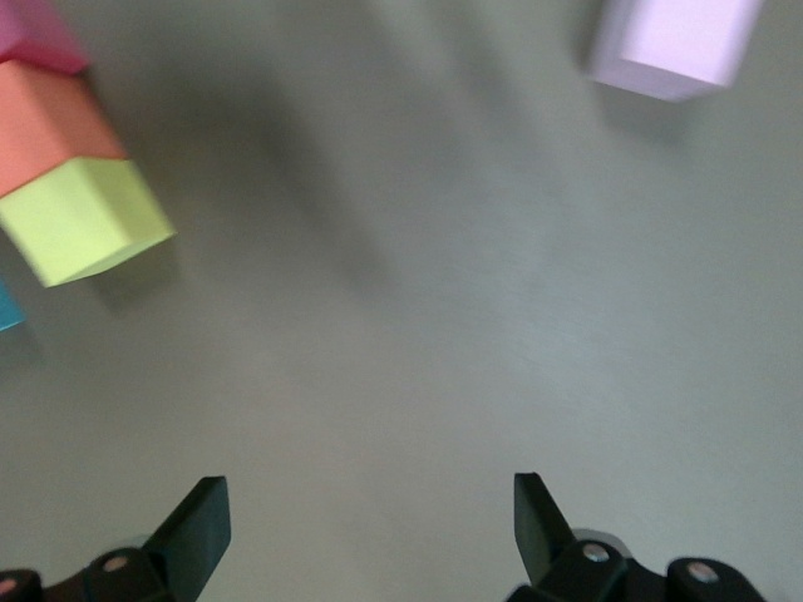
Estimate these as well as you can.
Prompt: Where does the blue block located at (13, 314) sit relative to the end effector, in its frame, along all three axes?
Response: 11.3 inches left, 1.1 inches up and 8.3 inches forward, relative to the hand.

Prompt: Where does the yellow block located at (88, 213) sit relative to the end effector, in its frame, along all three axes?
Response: 7.3 inches left, 3.9 inches up and 5.9 inches forward, relative to the hand.

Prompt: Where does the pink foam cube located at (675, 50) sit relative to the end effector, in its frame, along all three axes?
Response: 6.6 inches right, 7.5 inches up and 5.3 inches forward, relative to the hand.

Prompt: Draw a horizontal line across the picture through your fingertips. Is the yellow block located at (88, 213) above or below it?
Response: The yellow block located at (88, 213) appears above the fingertips in the picture.

